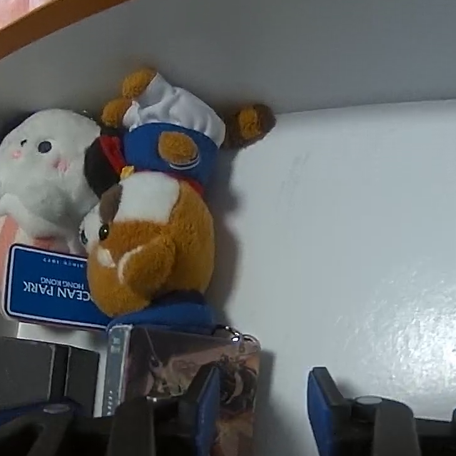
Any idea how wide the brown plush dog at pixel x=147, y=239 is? 0.055 metres
